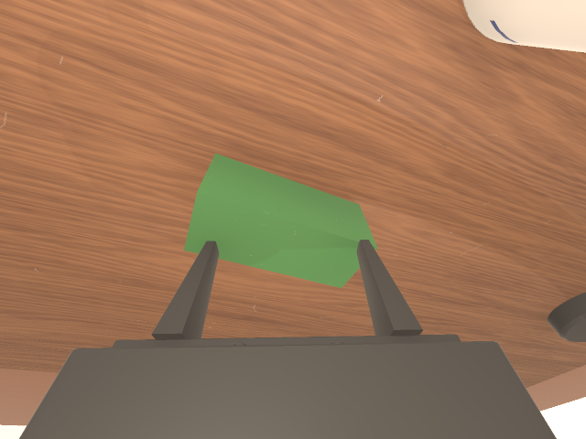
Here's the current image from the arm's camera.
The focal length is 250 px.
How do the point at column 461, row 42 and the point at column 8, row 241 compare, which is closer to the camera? The point at column 461, row 42
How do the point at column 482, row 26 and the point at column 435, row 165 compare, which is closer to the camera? The point at column 482, row 26
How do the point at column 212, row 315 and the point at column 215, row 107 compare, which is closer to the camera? The point at column 215, row 107
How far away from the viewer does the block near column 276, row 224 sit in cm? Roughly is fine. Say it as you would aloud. Thirteen centimetres
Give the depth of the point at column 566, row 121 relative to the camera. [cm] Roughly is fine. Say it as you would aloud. Fourteen centimetres
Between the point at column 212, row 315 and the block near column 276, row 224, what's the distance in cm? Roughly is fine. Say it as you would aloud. Eighteen centimetres
